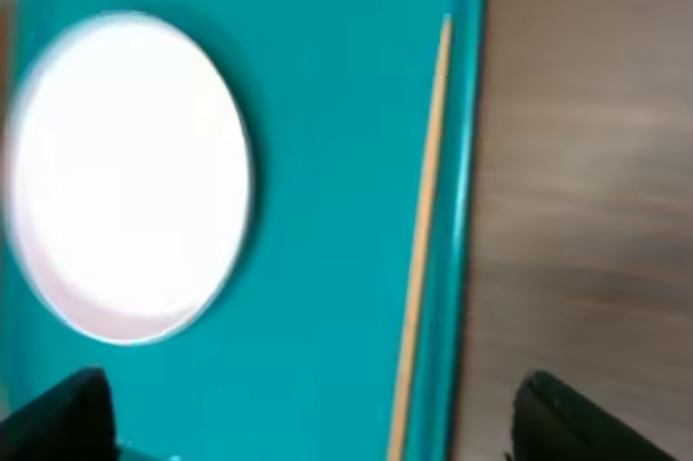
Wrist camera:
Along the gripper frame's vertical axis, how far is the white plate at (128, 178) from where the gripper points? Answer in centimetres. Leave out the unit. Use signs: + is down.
8.7
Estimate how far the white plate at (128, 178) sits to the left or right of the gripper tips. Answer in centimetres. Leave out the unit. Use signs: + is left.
11.1
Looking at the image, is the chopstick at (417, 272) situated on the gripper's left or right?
right
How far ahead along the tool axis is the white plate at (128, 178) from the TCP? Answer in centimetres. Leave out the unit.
26.6
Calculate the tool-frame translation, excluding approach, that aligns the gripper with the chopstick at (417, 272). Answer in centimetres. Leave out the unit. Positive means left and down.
[-4.9, 9.3]
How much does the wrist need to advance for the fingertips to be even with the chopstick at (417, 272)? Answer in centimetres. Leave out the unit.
17.5
